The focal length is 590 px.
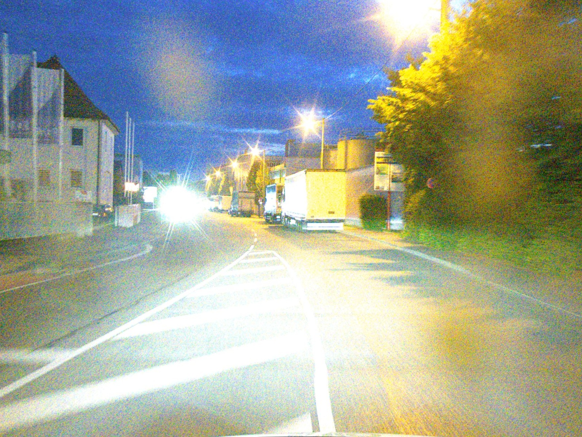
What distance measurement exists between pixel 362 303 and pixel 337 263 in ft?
23.9

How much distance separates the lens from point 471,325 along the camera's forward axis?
8.11 metres

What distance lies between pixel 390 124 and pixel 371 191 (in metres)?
21.2

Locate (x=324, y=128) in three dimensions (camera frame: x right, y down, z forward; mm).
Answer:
(3350, -8493, 58194)

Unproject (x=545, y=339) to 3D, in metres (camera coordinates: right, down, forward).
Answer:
(3.13, 1.42, 7.16)

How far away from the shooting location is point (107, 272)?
48.0ft

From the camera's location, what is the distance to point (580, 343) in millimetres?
6987

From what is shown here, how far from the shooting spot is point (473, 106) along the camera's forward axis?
15.6m

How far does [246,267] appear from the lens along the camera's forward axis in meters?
15.6

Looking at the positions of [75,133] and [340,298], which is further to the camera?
[75,133]

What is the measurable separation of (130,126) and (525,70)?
1324 inches

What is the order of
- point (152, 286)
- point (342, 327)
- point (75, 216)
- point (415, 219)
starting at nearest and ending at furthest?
point (342, 327), point (152, 286), point (75, 216), point (415, 219)

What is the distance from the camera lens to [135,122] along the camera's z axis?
44.3m

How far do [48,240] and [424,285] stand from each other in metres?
15.6

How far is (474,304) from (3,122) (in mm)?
17371

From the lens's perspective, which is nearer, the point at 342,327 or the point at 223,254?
the point at 342,327

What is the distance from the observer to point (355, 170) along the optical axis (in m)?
47.3

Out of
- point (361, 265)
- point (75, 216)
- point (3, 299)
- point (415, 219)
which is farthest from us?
point (415, 219)

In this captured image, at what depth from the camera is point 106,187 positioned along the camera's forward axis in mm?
46537

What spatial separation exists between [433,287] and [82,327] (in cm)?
712

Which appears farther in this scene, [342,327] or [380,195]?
[380,195]

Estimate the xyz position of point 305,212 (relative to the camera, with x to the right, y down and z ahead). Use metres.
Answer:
(0.95, -0.38, 37.73)

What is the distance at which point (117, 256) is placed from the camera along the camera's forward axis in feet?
65.2
